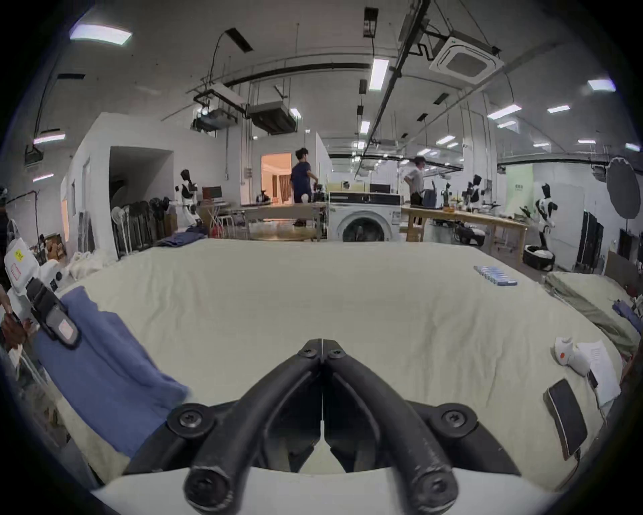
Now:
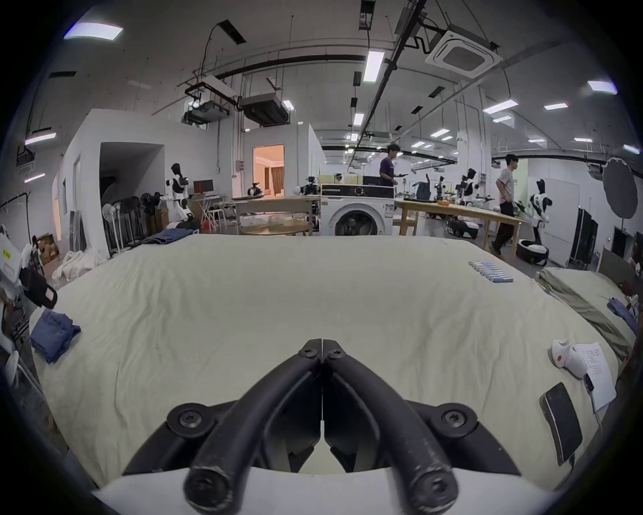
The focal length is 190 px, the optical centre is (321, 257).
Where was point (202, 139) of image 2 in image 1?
[210, 146]
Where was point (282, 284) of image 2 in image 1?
[291, 286]
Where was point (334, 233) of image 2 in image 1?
[341, 240]
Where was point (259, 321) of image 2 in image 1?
[269, 319]
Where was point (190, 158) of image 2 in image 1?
[199, 164]
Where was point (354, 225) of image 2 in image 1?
[361, 232]
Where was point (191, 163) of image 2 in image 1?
[200, 169]
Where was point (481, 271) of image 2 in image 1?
[486, 275]
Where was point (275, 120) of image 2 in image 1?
[282, 128]
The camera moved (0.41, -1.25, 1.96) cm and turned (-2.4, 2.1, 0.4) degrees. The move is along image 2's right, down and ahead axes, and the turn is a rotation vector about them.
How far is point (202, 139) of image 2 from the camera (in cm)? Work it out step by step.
In image 1: (210, 146)
Lens distortion: too large to triangulate
Depth ≈ 432.1 cm
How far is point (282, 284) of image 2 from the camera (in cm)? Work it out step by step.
In image 1: (291, 286)
Lens distortion: small
Corrected for the turn = (291, 286) rotated by (2.4, -2.1, -0.4) degrees = (284, 278)
Parallax in y = 278 - 284 = -6 px, too small to triangulate
Depth ≈ 50.1 cm
